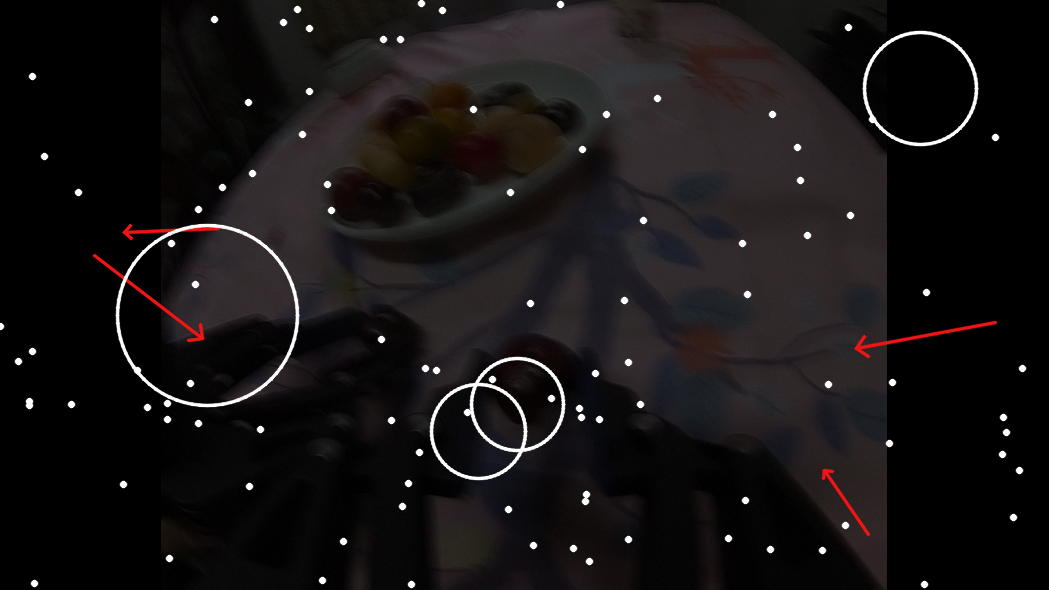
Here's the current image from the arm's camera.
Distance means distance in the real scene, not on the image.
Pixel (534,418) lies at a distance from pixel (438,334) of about 89 mm.
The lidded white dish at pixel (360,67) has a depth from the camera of 462 mm.
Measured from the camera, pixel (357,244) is 241 mm away.
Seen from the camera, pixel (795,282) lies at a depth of 139 mm.
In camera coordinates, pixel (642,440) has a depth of 72 mm.
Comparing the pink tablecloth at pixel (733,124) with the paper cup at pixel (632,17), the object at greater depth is the paper cup.
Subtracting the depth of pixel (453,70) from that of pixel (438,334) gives -245 mm.
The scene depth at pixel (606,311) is 165 mm.
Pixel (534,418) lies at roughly 113 mm from the camera.
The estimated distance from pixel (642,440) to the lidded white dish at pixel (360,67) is 681 mm.
